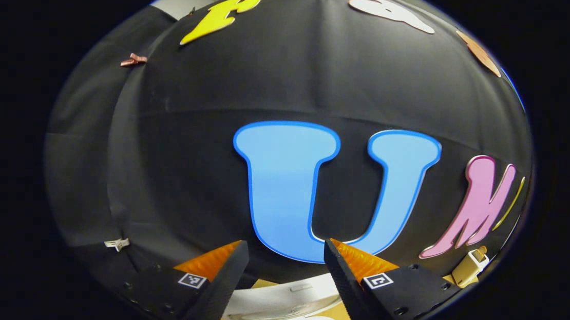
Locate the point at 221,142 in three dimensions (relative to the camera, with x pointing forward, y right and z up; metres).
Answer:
(0.283, -0.116, 0.037)

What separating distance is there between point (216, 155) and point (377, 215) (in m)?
0.315

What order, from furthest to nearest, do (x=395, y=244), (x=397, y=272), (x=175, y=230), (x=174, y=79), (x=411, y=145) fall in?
(x=175, y=230), (x=174, y=79), (x=395, y=244), (x=411, y=145), (x=397, y=272)

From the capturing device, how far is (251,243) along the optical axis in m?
0.321

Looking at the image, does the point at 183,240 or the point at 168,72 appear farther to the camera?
the point at 183,240

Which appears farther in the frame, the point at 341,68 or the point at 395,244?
the point at 395,244

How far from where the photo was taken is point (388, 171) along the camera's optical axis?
21.7cm

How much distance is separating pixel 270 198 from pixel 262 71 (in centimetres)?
24.9

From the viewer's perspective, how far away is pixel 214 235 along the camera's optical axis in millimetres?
346

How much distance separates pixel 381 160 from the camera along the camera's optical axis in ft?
0.715

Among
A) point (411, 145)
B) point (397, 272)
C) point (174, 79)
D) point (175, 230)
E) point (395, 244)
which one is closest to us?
point (397, 272)

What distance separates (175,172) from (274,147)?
0.890 ft

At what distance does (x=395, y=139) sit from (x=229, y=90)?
29.0 centimetres

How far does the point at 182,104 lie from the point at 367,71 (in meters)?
0.365

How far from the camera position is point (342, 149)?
232 millimetres

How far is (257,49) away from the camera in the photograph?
234 mm

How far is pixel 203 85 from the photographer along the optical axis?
0.273 metres

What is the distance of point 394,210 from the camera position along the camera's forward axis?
224 millimetres

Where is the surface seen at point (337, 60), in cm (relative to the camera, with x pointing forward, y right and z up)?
(20.8, 8.1, 18.2)

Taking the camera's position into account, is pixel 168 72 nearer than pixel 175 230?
Yes

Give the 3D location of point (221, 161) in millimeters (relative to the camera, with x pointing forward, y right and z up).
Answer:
(291, -119, -3)

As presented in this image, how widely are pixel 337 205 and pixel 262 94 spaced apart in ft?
0.792

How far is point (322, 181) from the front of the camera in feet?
0.816
